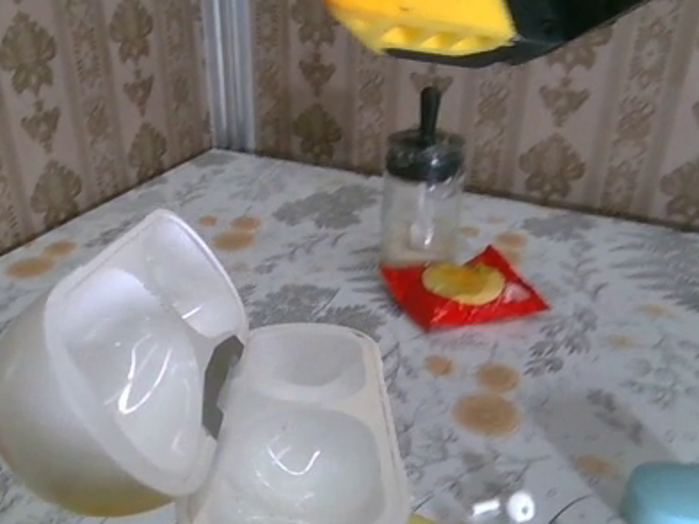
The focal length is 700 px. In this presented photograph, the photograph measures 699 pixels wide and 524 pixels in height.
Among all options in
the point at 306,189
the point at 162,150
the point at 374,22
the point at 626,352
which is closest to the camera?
the point at 374,22

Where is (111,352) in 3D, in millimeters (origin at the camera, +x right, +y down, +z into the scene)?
(-21, 8, 59)

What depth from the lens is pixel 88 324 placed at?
59 millimetres

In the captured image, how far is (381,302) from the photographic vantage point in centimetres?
54.7

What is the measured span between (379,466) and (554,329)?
1.570 feet

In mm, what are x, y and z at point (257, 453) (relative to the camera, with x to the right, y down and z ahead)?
(-9, 18, 65)

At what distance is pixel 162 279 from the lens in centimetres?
7.9

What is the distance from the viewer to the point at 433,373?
467 mm

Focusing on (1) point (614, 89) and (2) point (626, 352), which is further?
(1) point (614, 89)

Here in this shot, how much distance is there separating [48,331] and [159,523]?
32.5cm

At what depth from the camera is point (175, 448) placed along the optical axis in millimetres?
59

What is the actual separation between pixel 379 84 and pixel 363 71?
0.94 inches

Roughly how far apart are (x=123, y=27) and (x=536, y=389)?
551mm

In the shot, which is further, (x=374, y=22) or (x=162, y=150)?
(x=162, y=150)

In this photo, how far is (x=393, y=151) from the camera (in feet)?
1.795

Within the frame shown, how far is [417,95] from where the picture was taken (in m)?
0.798

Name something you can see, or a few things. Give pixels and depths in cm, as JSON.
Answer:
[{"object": "white case", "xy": [290, 500], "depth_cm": 6.1}]

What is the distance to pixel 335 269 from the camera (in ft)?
1.962
